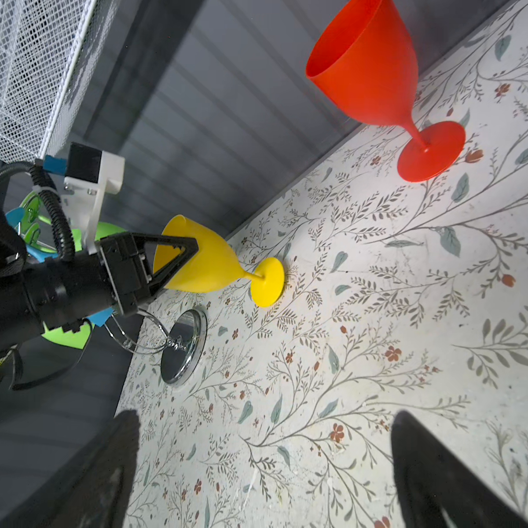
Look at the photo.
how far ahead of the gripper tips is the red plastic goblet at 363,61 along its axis approx. 22.0 centimeters
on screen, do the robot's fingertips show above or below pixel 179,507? above
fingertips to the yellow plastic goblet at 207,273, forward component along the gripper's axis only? approx. 25.9 centimeters
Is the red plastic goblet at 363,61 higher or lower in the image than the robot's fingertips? higher
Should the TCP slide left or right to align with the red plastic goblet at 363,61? right
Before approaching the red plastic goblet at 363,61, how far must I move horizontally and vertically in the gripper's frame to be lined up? 8.4 centimeters right; 11.3 centimeters up
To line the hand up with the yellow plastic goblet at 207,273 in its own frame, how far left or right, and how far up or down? 6.7 centimeters left; 9.5 centimeters down
